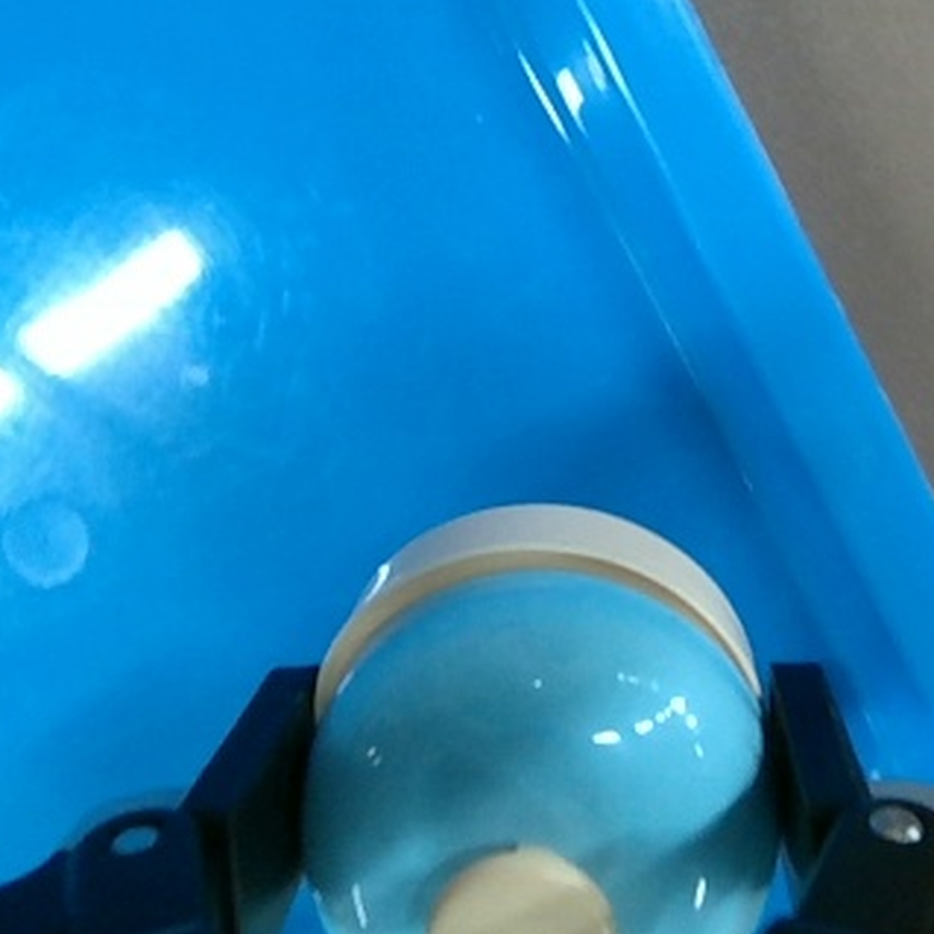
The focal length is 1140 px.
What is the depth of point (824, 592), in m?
0.186
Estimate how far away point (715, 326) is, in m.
0.161
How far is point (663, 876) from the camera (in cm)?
12.1
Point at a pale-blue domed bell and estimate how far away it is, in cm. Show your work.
Position in the image: (540, 768)
Edge pixels: (311, 751), (765, 751)
Span in the image = 765 - 311 = 454 px
Actual span ≈ 5.2 cm
Distance = focal length × actual span / span in the image = 1140 × 5.2 / 454 = 13.1 cm
